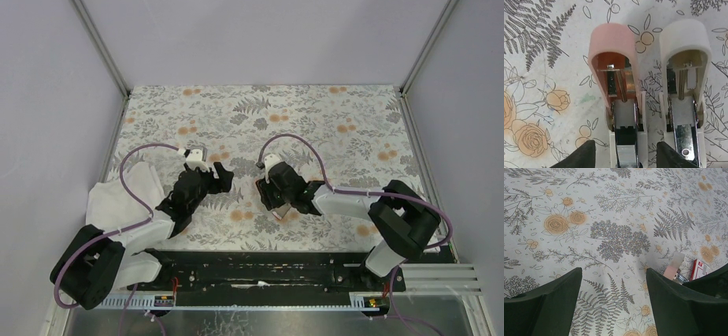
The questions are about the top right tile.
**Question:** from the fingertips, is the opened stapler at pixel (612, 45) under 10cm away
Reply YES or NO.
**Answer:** YES.

